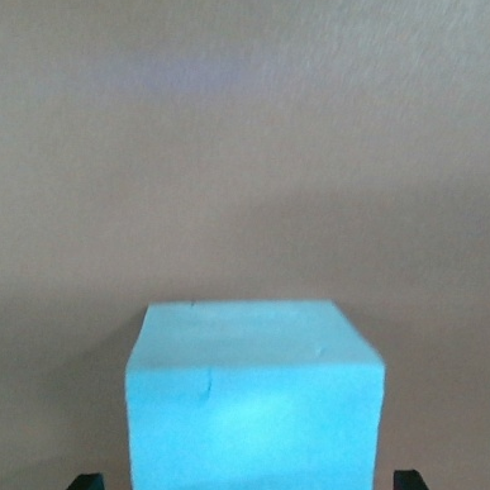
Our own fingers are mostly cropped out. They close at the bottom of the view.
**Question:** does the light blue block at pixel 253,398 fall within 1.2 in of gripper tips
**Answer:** No

